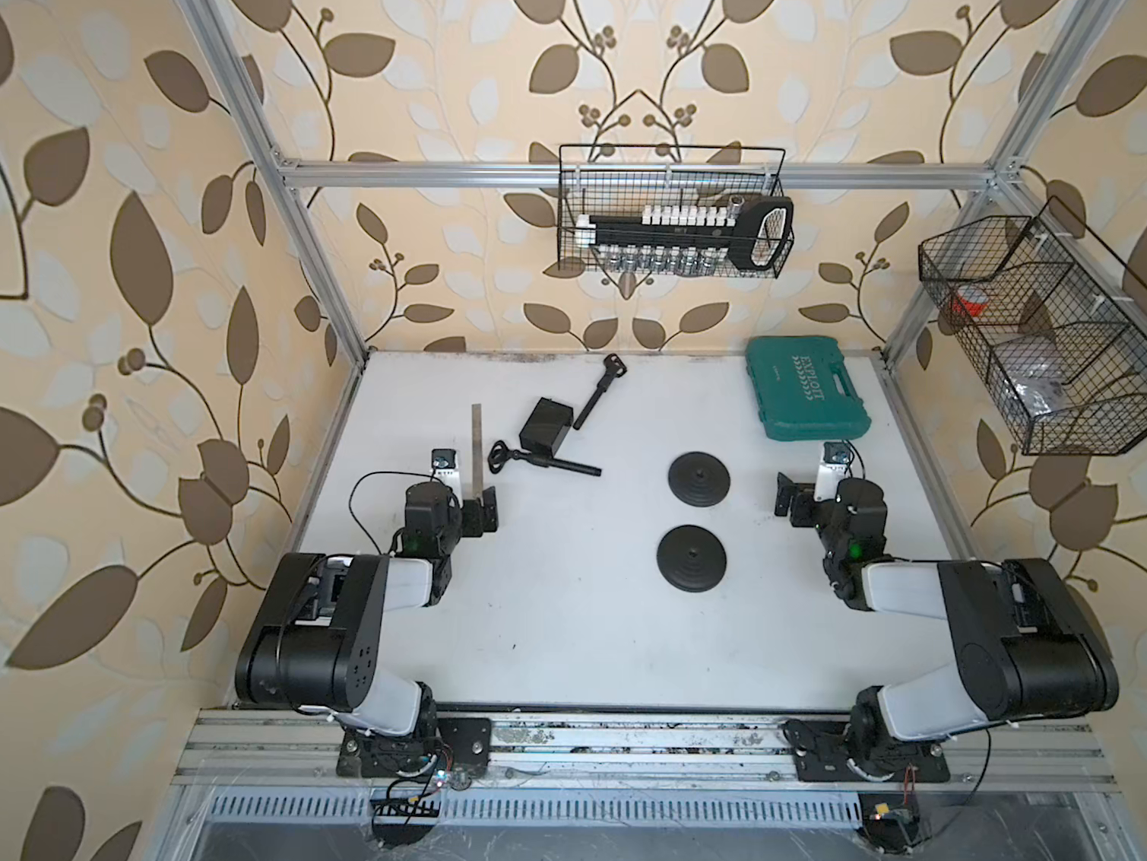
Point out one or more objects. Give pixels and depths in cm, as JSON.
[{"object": "red item in basket", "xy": [969, 300], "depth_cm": 89.5}, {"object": "green tool case", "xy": [801, 388], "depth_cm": 110.1}, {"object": "plastic bag in basket", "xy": [1036, 380], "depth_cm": 75.3}, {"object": "aluminium frame rail", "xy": [217, 749], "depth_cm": 76.3}, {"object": "socket set rack", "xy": [755, 234], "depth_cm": 85.6}]
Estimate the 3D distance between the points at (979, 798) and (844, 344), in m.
0.822
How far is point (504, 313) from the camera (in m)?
1.180
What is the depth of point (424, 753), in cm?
68.6
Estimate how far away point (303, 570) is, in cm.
49.8
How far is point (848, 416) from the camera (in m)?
1.081
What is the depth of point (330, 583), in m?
0.522
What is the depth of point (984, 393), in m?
0.759
